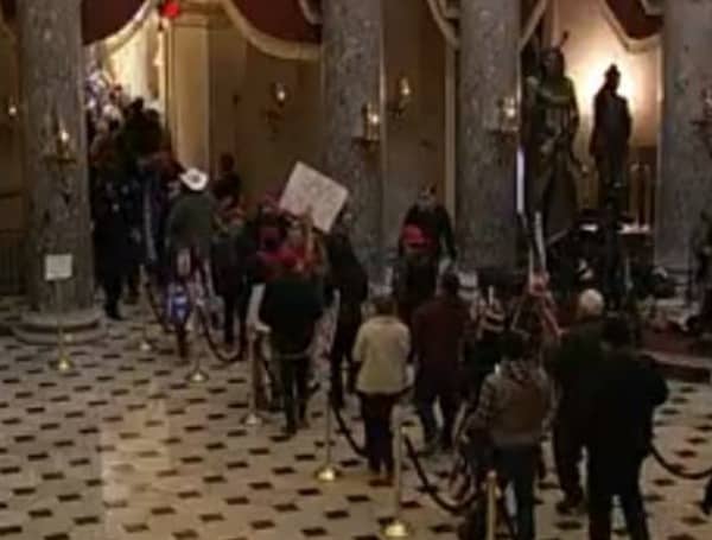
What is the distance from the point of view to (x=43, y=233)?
53.2 ft

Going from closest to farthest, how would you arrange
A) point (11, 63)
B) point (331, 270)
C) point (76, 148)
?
point (331, 270) → point (76, 148) → point (11, 63)

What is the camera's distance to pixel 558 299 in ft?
55.1

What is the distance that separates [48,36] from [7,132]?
3.71m

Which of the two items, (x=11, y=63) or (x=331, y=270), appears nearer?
(x=331, y=270)

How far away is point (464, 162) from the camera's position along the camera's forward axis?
1786 centimetres

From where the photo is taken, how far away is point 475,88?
17.7 m

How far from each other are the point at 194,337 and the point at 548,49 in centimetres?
576

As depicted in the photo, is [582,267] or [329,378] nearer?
[329,378]

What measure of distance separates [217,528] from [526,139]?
28.9ft

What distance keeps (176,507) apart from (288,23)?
8.29 metres

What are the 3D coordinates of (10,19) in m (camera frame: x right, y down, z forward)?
(-3.67, -2.66, 16.75)

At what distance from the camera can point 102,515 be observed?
1071cm

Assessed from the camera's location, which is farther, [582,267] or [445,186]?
[445,186]

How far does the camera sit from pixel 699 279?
1669cm

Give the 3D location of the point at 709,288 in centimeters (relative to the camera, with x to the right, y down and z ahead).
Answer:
(339, 18, 1514)

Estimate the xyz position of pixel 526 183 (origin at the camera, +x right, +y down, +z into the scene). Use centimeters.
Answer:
(195, -99, 1806)

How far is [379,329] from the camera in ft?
36.6

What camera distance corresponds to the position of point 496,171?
58.2 ft

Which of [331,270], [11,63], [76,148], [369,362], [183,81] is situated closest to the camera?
[369,362]

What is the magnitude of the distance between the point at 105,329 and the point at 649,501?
7.32 metres

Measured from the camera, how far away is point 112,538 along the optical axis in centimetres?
1023

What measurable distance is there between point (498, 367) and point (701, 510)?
80.8 inches
